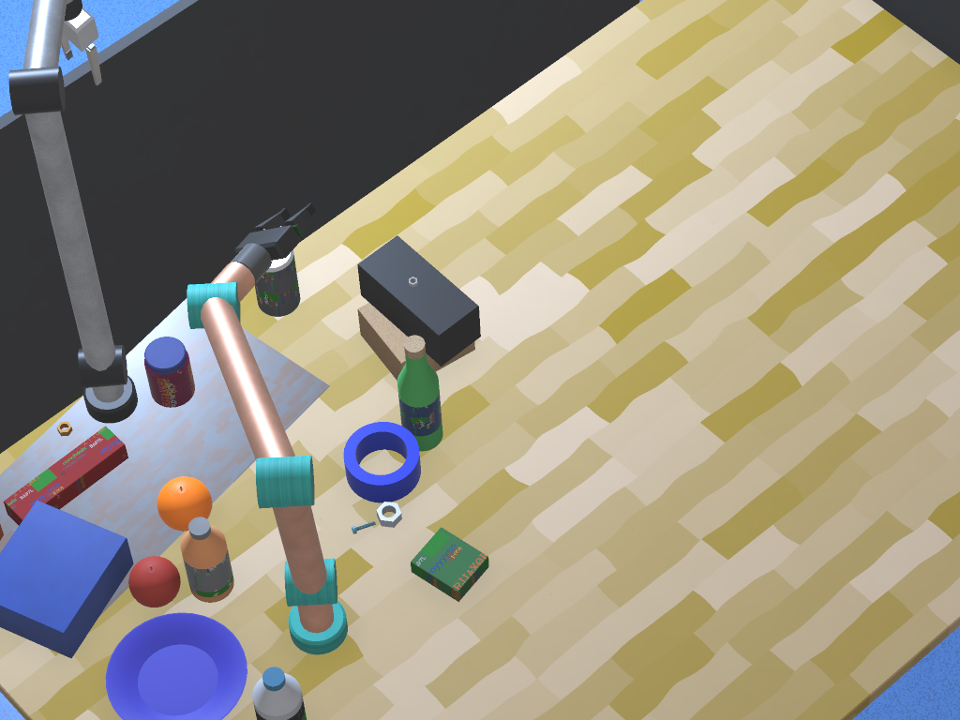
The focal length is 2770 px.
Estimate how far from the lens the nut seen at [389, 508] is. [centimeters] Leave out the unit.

403

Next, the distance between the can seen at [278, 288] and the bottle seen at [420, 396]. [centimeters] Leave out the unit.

34

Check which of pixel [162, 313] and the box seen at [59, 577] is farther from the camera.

pixel [162, 313]

